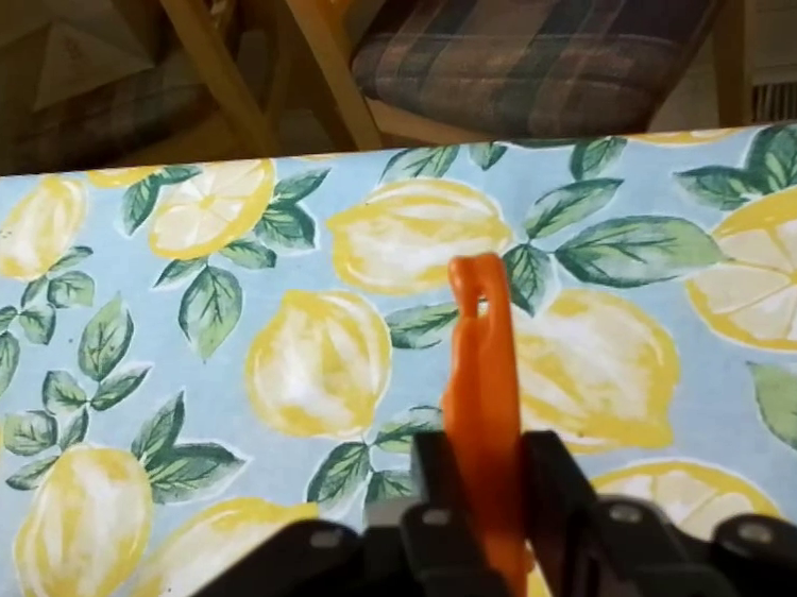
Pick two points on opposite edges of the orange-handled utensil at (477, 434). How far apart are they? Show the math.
Physical size ≈ 1.6 cm
Endpoints: (446, 437), (520, 432)
Apparent size = √((520 - 446)² + (437 - 432)²) = 74 px
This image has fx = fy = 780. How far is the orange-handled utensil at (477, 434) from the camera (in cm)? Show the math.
Depth = focal length × physical size / apparent size = 780 × 1.6 / 74 = 16.9 cm
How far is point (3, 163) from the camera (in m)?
1.170
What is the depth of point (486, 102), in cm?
86.8
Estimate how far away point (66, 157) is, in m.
1.136
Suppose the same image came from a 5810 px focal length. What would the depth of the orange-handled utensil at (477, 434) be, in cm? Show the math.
Depth = focal length × physical size / apparent size = 5810 × 1.6 / 74 = 125.6 cm
